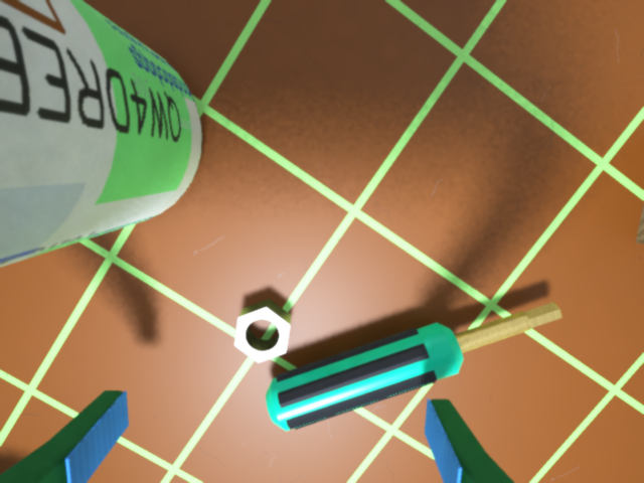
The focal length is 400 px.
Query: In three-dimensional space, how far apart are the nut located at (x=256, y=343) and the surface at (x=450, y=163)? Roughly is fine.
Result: 84 mm.
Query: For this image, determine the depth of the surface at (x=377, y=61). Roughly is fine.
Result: 118 mm.
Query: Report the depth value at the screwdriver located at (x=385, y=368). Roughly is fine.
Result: 118 mm.
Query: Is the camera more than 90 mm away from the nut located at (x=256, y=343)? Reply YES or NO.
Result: YES.
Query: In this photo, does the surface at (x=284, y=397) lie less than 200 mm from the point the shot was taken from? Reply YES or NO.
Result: YES.
